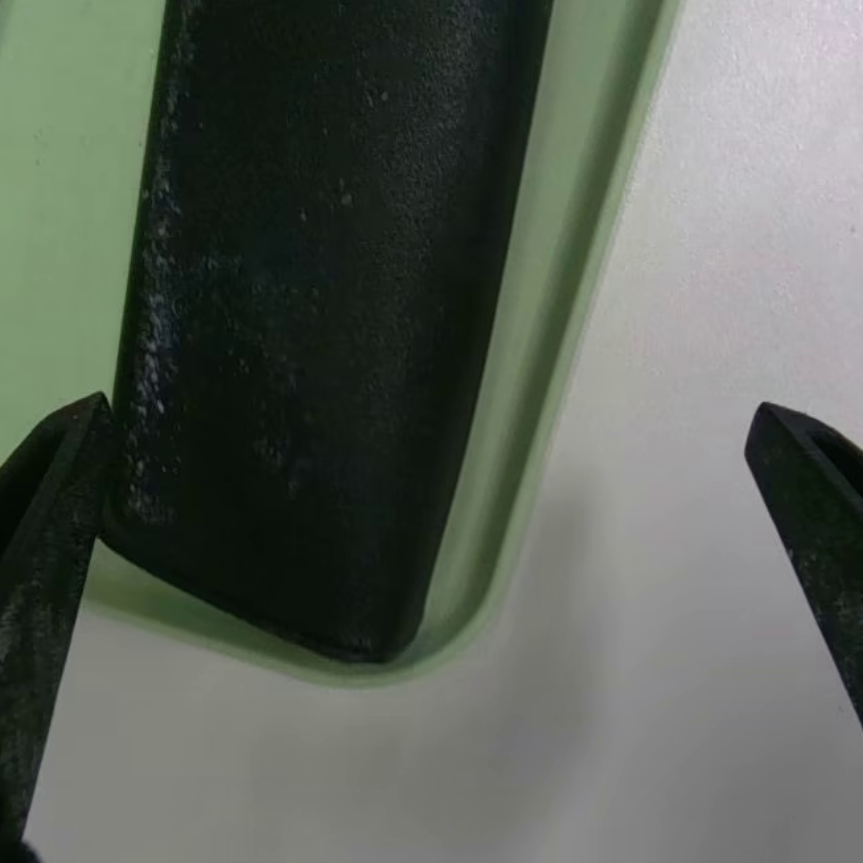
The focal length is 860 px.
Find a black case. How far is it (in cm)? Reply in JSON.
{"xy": [345, 85], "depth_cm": 14.1}
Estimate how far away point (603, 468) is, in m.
0.183
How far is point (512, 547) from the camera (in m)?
0.184
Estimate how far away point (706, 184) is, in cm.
17.2
